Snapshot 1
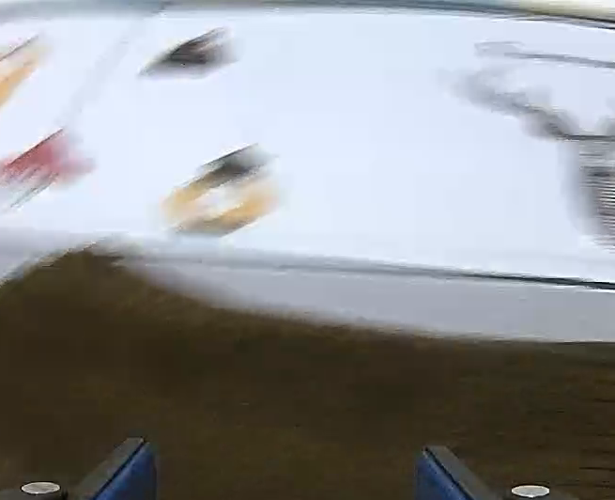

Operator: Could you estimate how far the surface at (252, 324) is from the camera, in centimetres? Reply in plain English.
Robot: Measured from the camera, the surface at (252, 324) is 25.5 centimetres away.
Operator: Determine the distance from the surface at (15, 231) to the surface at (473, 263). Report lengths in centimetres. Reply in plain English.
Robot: Measured point to point, the surface at (15, 231) and the surface at (473, 263) are 26.6 centimetres apart.
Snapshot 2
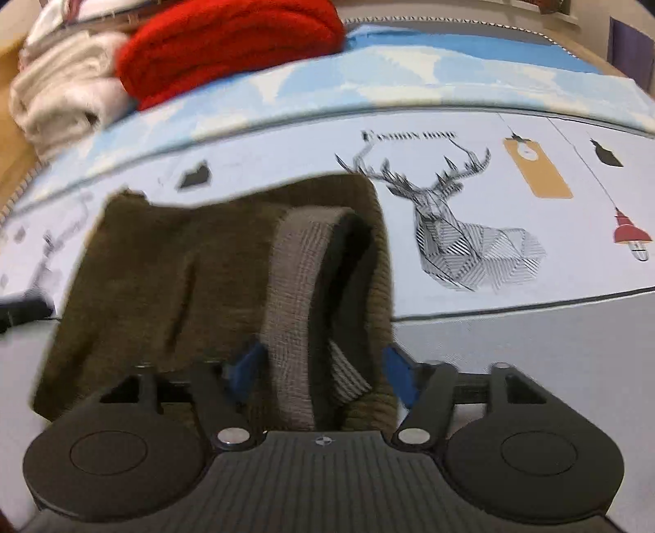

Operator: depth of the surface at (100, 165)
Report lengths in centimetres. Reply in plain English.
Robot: From the lens, the surface at (100, 165) is about 50.9 centimetres away.
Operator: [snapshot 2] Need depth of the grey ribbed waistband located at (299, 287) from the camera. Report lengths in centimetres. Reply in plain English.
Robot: Relative to the camera, the grey ribbed waistband located at (299, 287) sits at a depth of 14.7 centimetres.
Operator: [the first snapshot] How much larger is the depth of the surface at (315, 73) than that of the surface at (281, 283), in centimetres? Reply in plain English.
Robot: The surface at (315, 73) is more remote from the camera than the surface at (281, 283) by 15.7 centimetres.
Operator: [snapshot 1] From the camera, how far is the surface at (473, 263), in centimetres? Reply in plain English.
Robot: The surface at (473, 263) sits 36.4 centimetres from the camera.
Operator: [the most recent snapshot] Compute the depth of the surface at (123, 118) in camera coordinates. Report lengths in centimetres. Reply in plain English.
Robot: In camera coordinates, the surface at (123, 118) has a depth of 64.8 centimetres.
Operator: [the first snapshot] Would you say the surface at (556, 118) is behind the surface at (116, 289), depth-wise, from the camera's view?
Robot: yes
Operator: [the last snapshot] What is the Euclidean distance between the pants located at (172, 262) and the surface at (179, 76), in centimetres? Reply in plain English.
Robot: Measured in 3D, the distance from the pants located at (172, 262) to the surface at (179, 76) is 65.0 centimetres.
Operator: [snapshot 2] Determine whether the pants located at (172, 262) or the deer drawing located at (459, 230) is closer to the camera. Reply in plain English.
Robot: Measured from the camera, the closer of the pants located at (172, 262) and the deer drawing located at (459, 230) is the pants.
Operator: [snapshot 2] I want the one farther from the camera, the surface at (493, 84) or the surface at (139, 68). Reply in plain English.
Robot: Comparing the surface at (139, 68) and the surface at (493, 84), the more distant object is the surface at (139, 68).
